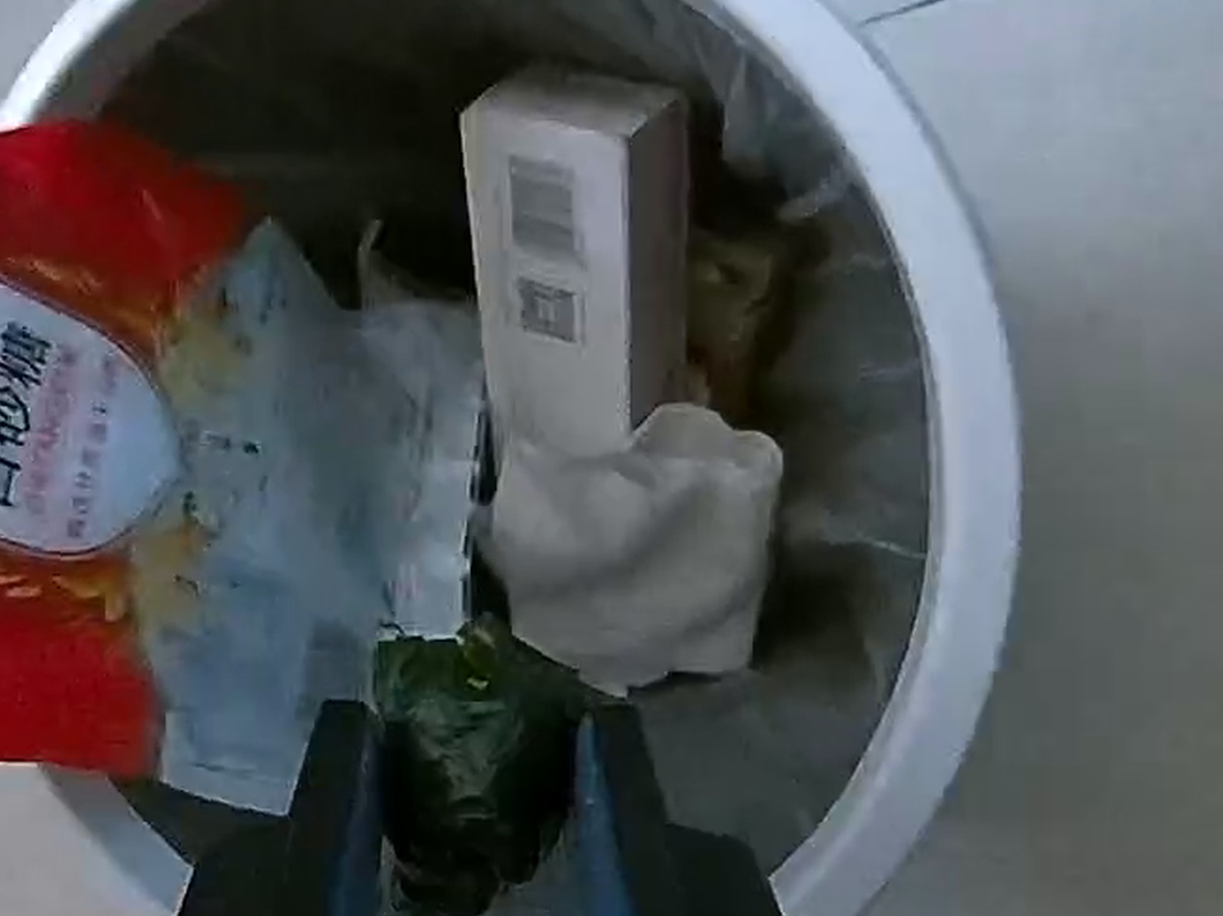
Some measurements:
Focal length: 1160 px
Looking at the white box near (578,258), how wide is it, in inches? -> I'd estimate 1.7 inches.
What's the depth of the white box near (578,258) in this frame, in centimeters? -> Its depth is about 23.3 centimeters.
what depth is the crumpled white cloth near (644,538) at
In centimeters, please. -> Somewhere near 26.2 centimeters.
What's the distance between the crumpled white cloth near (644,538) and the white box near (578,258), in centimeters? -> I'd say 6.8 centimeters.
